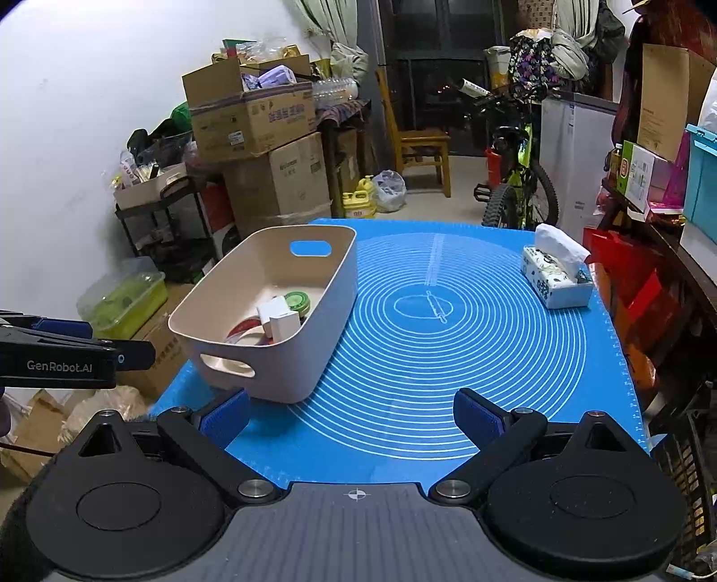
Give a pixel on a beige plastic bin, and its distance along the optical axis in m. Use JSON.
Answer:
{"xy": [332, 287], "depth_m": 0.410}

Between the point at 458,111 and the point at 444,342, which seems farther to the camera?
the point at 458,111

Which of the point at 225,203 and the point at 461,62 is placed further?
the point at 461,62

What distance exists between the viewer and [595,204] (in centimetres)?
124.2

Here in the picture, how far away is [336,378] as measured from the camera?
17.25 inches

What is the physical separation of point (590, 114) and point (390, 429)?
1.57 m

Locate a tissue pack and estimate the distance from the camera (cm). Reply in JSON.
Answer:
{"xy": [556, 273], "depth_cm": 47.9}

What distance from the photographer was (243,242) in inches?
21.24

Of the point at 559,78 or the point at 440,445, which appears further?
the point at 559,78

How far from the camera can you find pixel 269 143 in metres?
1.00

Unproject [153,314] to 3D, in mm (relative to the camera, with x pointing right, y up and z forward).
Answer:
(-699, 1, 1003)

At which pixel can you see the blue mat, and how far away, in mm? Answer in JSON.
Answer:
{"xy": [448, 358], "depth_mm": 442}

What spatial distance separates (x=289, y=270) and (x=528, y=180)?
3.158ft

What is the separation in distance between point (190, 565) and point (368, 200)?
1780 mm

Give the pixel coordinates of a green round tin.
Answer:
[297,302]

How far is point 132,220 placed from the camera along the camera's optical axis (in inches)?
43.68

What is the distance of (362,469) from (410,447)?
58 mm

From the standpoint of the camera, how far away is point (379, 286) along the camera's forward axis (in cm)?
59.7

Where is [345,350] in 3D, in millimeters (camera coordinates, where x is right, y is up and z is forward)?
(-16, -51, 478)

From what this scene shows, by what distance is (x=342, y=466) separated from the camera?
0.34 metres

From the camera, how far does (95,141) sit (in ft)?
2.87
